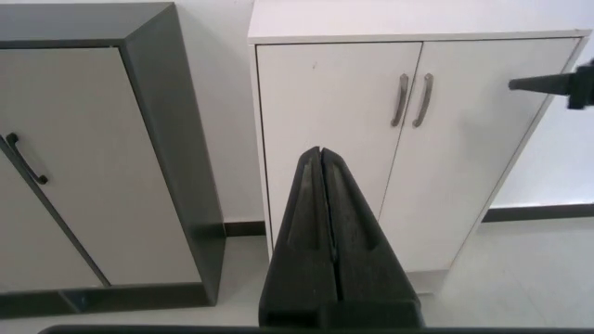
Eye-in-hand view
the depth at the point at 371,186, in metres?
Approximately 0.634 metres.
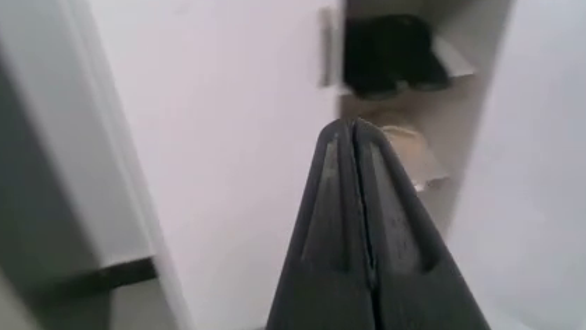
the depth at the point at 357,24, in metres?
Approximately 0.737 metres.
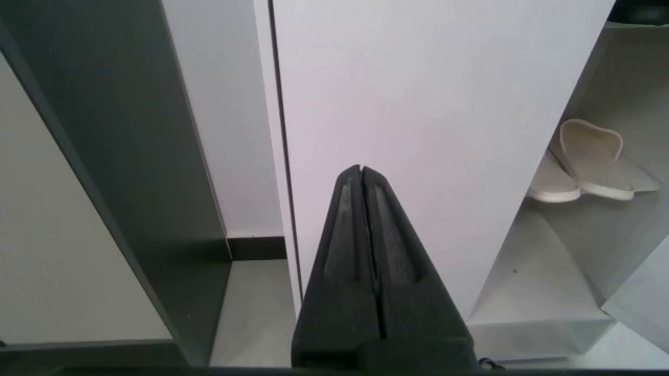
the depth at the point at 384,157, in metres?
Approximately 0.319 metres.
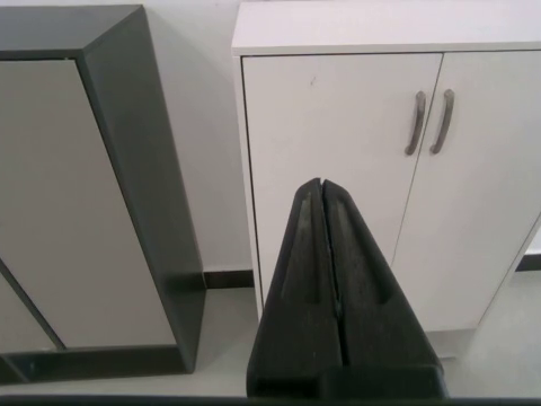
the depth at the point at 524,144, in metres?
Approximately 0.523 metres.
